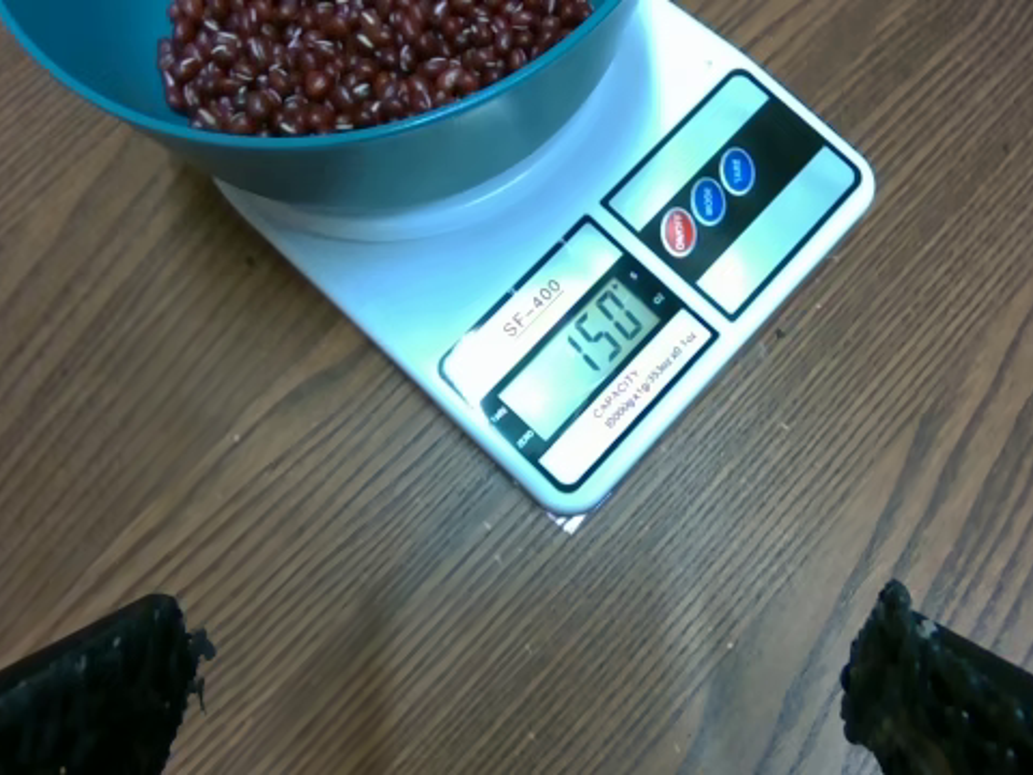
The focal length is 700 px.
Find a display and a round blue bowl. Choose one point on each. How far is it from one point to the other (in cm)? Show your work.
Display: pixel (605, 330), depth ≈ 21.3 cm
Round blue bowl: pixel (394, 164), depth ≈ 15.4 cm
Difference across the image ≈ 6.1 cm
Depth difference = 21.3 - 15.4 = 5.9 cm
Distance = √(difference across the image² + depth difference²) = √(6.1² + 5.9²) = 8.5 cm
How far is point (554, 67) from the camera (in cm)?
14.4
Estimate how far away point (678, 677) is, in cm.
20.4
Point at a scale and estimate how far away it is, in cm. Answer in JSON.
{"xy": [562, 293], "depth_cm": 21.4}
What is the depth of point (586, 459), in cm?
20.6
